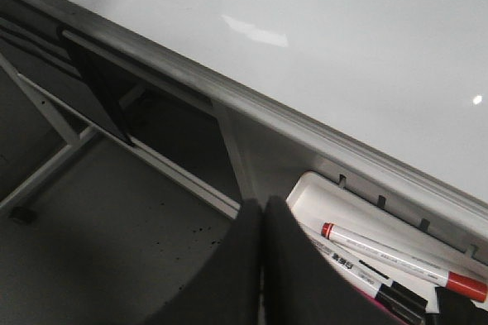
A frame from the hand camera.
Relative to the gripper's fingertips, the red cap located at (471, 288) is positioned 6.7 inches to the right, 7.1 inches down and 6.6 inches forward.
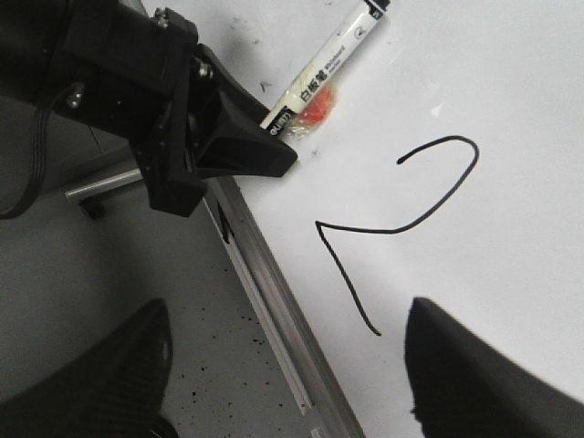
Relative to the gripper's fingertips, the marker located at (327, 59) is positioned 0.8 inches to the right, 2.4 inches up and 6.6 inches forward.
